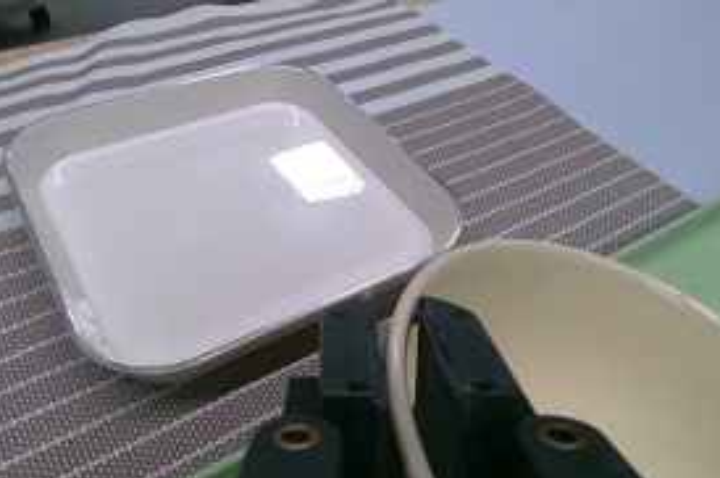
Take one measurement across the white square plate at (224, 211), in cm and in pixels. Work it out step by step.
Actual span ≈ 15.5 cm
Edges: (50, 281), (378, 127)
Apparent span = sqrt((378 - 50)^2 + (281 - 127)^2) = 362 px
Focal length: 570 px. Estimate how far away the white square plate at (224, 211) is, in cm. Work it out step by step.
Depth = focal length * actual span / apparent span = 570 * 15.5 / 362 = 24.4 cm
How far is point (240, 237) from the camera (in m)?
0.231
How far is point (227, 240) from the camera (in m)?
0.230
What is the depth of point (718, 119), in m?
0.320
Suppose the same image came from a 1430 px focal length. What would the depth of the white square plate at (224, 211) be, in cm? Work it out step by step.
Depth = focal length * actual span / apparent span = 1430 * 15.5 / 362 = 61.2 cm
